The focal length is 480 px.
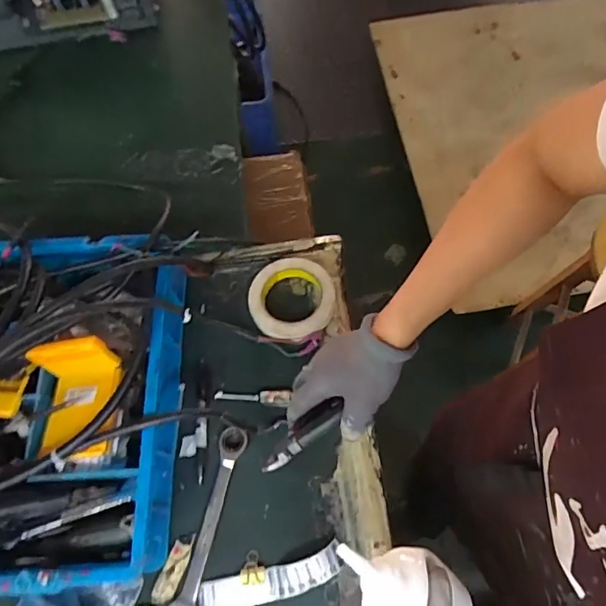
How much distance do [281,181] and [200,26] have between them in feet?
1.202

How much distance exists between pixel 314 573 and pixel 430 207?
4.274ft

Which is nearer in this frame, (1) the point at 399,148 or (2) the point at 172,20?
(2) the point at 172,20

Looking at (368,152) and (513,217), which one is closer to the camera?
(513,217)

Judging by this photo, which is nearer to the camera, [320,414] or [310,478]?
[320,414]

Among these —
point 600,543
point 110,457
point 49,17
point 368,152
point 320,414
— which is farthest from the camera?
point 368,152

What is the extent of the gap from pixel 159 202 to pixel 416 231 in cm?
105.2

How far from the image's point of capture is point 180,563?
522 millimetres

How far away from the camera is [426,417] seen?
4.415 ft

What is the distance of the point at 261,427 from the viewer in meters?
0.574

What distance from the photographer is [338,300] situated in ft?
2.084

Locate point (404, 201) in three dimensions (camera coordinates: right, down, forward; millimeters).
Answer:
(332, -329, 1557)

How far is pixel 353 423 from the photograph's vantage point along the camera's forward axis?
434 mm

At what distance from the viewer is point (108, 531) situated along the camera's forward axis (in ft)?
1.618

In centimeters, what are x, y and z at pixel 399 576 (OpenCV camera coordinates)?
(6.5, 18.4, 31.8)

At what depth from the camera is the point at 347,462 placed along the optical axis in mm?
558

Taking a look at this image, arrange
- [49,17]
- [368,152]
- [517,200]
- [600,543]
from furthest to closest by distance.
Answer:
[368,152], [49,17], [517,200], [600,543]

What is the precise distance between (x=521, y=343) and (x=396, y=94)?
0.973m

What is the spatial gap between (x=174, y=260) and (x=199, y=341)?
0.344 ft

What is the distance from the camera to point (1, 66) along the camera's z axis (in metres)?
0.831

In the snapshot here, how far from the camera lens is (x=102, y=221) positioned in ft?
2.322

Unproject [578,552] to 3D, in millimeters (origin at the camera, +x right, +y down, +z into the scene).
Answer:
(151, 137, 253)

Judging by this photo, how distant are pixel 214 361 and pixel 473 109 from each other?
1429mm
